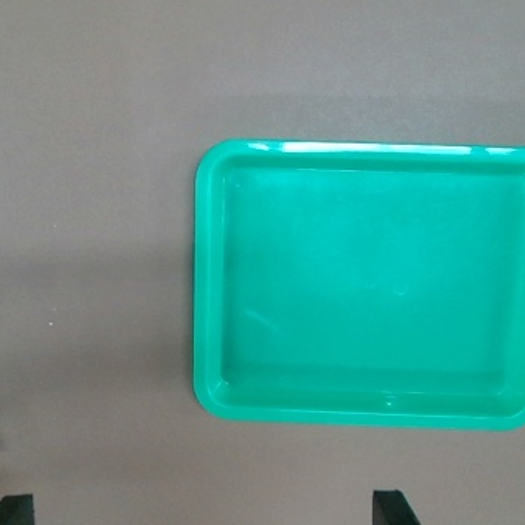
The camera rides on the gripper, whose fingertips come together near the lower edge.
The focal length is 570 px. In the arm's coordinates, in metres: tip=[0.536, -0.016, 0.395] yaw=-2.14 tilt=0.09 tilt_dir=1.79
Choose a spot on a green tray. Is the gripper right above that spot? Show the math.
Green tray: pixel (377, 280)
Spot straight below the gripper: (253, 280)
Gap right in the image ≈ 0.119 m
Gap up in the image ≈ 0.000 m
Image right, in the arm's axes = (cos(yaw), sin(yaw)) = (cos(-2.14), sin(-2.14)) = (-0.539, -0.842)
Image up, in the arm's axes = (-sin(yaw), cos(yaw)) = (0.842, -0.539)
Move = gap right × image right + gap up × image up = 0.119 × (-0.539, -0.842) + 0.000 × (0.842, -0.539) = (-0.064, -0.100) m
New position = tip + move = (0.536, -0.016) + (-0.064, -0.100) = (0.472, -0.116) m
Length of the move = √((-0.064)² + (-0.100)²) = 0.119 m
Lined up (within 0.02 m)? 0.119 ≥ 0.02, so no
